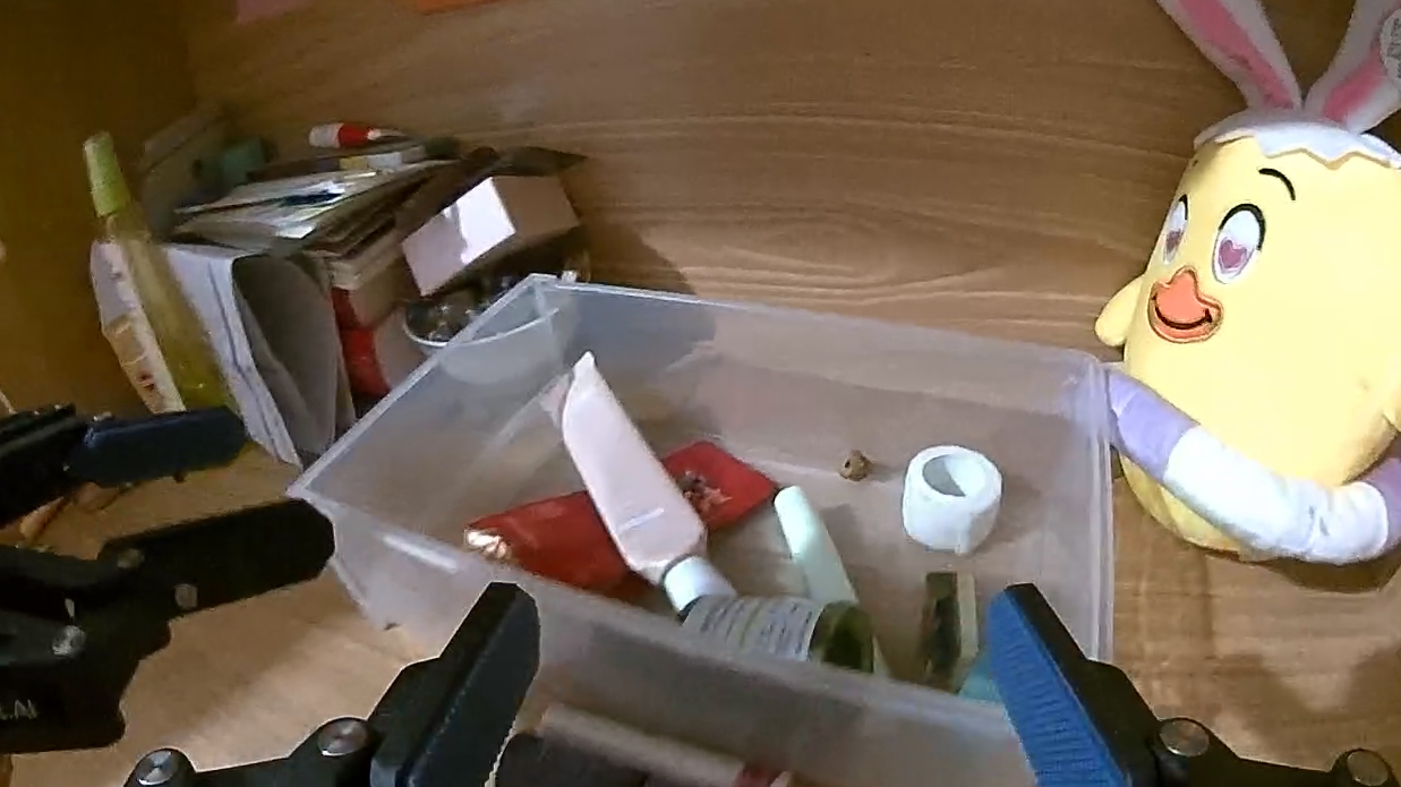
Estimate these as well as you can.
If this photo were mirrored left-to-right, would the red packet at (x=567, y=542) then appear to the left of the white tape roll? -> No
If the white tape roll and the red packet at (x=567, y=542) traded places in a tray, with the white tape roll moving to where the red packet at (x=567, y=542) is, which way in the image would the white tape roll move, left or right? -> Left
